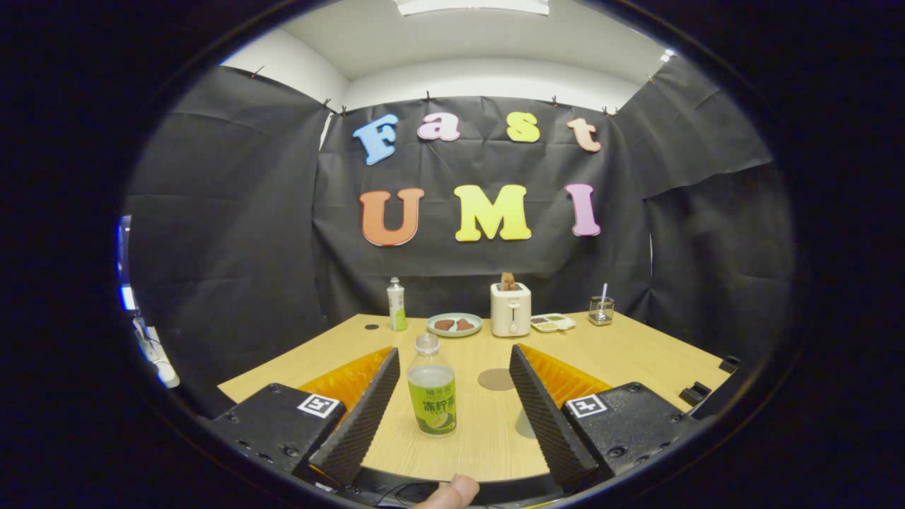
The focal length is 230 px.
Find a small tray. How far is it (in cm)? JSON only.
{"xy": [551, 323], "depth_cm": 73.4}
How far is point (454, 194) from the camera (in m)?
1.020
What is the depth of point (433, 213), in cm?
101.0
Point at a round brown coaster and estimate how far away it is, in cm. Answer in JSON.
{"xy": [495, 379], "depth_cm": 42.8}
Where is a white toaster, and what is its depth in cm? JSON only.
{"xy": [510, 309], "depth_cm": 67.2}
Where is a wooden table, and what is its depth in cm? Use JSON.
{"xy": [636, 353], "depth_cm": 40.7}
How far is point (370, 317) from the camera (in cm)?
89.5
